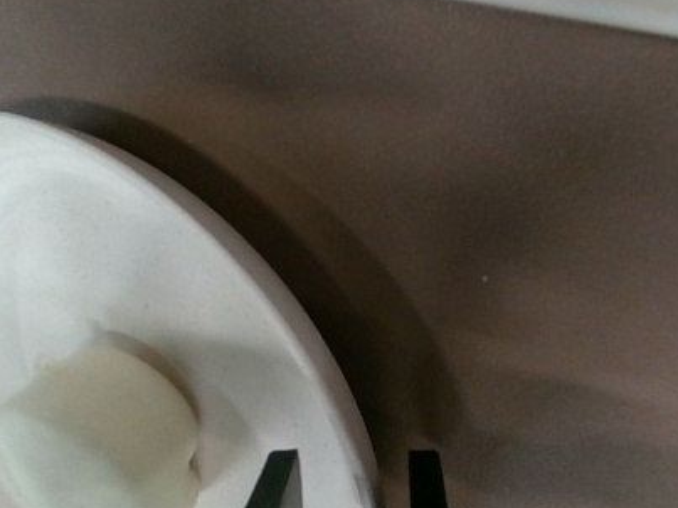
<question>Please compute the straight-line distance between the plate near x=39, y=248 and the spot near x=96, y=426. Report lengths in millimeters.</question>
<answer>approximately 57 millimeters</answer>
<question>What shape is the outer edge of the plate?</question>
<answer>Curved, like a circle</answer>
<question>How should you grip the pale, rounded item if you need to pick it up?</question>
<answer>Close your fingers gently around its sides, since it may be soft.</answer>
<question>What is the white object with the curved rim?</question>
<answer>A plate</answer>
